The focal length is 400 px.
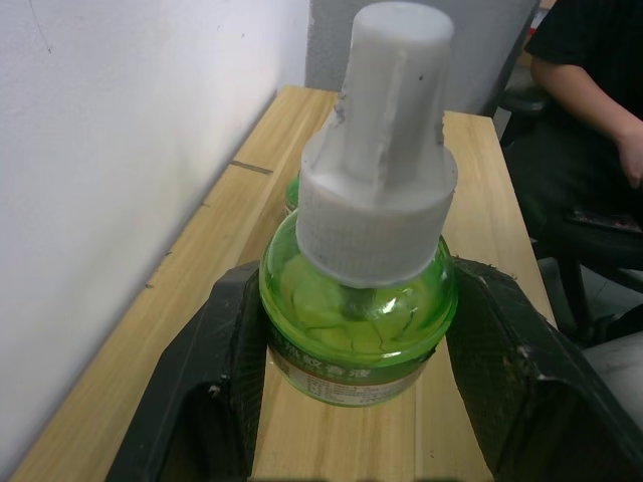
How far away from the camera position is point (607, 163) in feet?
2.73

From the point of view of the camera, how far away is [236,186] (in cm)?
36.8

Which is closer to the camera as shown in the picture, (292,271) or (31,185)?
(292,271)

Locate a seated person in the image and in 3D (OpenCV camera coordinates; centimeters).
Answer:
(593, 90), at (56.2, -30.9, 80.5)

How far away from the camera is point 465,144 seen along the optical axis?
45.4cm

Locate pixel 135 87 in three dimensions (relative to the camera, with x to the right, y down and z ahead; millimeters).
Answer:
(-114, -94, 242)

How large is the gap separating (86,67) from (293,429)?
21.4 centimetres

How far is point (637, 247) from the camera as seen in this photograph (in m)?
0.82

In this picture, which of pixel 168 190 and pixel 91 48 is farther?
pixel 168 190

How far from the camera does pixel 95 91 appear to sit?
210mm

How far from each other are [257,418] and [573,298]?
1123mm

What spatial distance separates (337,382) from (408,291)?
2.2 centimetres

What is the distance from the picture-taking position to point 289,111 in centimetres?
50.0

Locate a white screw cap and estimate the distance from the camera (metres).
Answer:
(387, 151), 0.055 metres

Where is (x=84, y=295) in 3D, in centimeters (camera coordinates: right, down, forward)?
(-13.8, 3.2, 23.0)

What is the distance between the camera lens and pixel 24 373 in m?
0.20

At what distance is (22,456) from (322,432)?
15.4 centimetres

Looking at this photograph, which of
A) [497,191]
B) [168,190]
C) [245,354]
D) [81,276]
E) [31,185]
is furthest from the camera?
[497,191]

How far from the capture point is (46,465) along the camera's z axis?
7.39 inches
